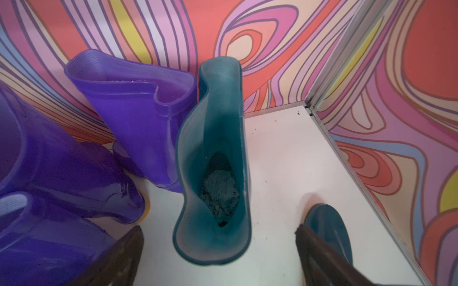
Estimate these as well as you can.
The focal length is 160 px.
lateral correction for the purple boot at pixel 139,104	left
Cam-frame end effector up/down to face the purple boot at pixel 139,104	up
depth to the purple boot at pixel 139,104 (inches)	7
